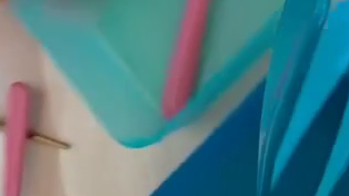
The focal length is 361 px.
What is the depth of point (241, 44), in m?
0.239
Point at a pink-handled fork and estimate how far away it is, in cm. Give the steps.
Position in the image: (189, 31)
Edge pixels: (179, 31), (205, 37)
Size in pixels = sqrt((205 - 179)^2 + (37 - 31)^2) = 27 px
Real size ≈ 1.7 cm
Distance from the camera = focal length * real size / size in pixels = 361 * 1.7 / 27 = 22.7 cm
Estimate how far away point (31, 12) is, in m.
0.211
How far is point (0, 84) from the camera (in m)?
0.287
